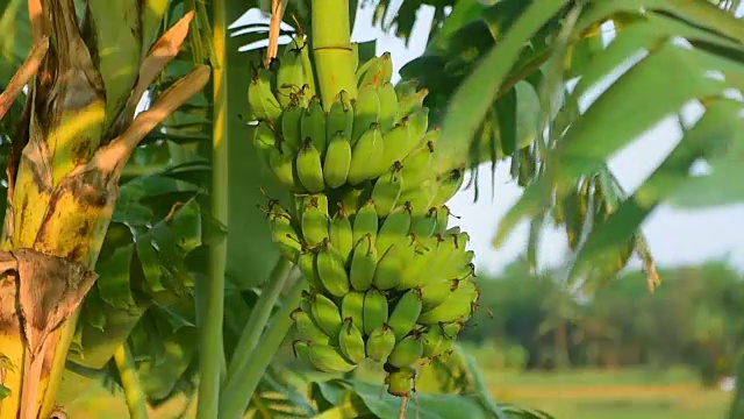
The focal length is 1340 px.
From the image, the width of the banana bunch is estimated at 0.31 meters.
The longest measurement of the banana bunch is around 0.60 meters.
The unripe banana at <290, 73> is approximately 0.05 meters in width.
